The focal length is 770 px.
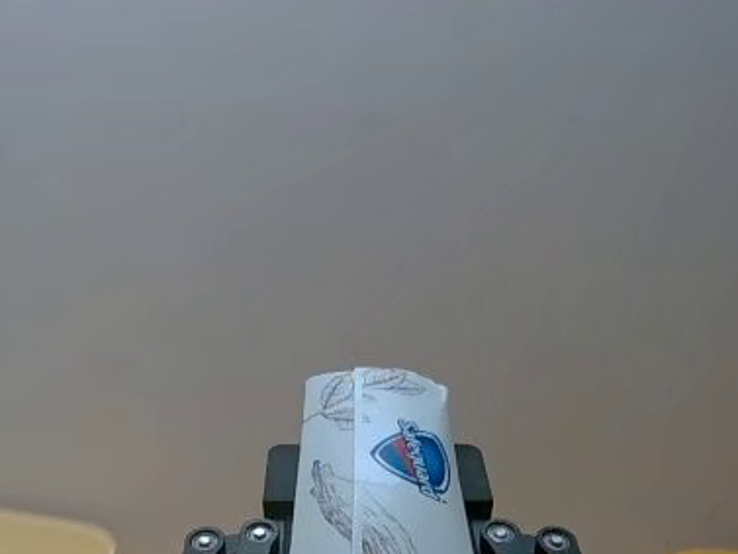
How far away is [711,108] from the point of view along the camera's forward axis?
1.217ft

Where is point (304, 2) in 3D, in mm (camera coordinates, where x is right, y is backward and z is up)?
(-35, -419, 146)

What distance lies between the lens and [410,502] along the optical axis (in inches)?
5.68

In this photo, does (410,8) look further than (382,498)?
Yes

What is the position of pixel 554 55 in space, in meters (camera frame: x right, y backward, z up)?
(0.090, -0.387, 0.108)

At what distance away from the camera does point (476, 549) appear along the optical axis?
0.491ft

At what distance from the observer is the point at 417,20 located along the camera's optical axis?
15.89 inches

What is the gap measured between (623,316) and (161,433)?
0.279 meters

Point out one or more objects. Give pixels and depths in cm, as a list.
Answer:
- held carton [382, 486]: 14.6 cm

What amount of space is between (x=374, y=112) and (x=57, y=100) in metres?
0.201

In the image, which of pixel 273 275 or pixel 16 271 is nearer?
pixel 273 275

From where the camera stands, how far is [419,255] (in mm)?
413

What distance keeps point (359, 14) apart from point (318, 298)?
15.3 cm

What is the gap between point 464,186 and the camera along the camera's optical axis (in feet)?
1.325

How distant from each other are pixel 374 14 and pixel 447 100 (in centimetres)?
6.0

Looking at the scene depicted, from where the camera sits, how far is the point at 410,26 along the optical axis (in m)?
0.405

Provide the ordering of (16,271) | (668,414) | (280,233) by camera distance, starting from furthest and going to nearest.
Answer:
(16,271)
(280,233)
(668,414)

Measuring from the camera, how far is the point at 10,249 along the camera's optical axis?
487mm
